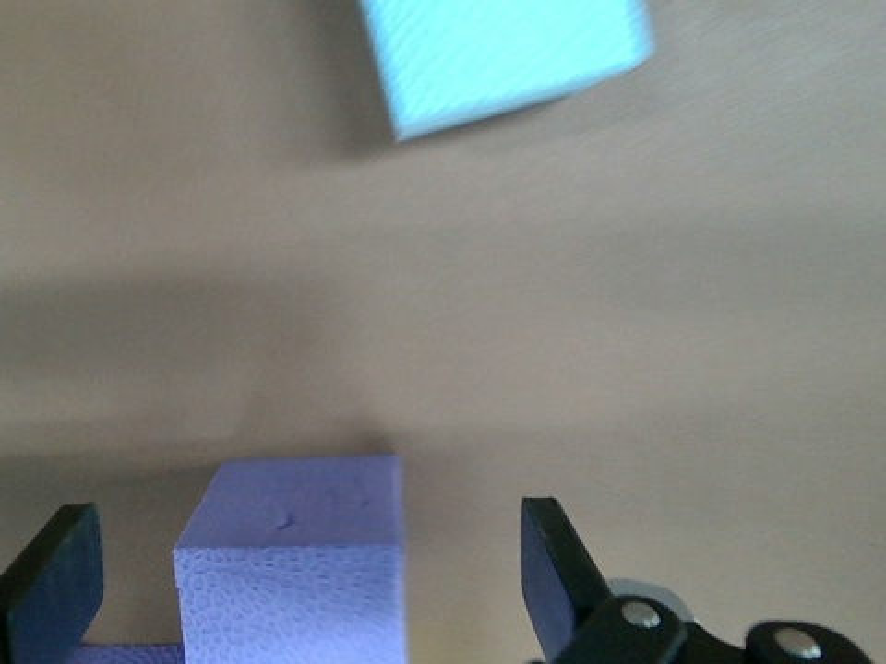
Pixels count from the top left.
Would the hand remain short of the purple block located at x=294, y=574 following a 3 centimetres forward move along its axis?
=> no
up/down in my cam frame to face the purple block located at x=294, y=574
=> down
